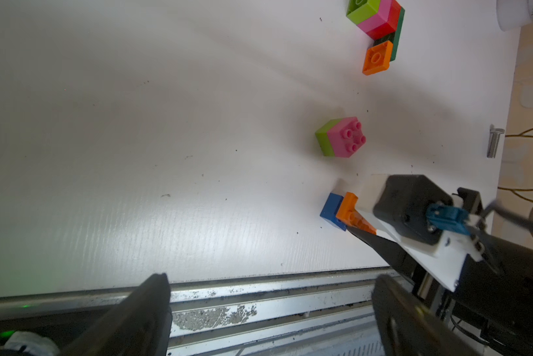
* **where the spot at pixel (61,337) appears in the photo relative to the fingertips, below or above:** below
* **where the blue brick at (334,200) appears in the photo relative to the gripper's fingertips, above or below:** above
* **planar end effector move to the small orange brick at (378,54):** 0.137 m to the right / 0.076 m up
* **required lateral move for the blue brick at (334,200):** right
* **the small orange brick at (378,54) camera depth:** 0.278 m
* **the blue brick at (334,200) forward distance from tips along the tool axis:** 0.159 m
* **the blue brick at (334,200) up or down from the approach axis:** down
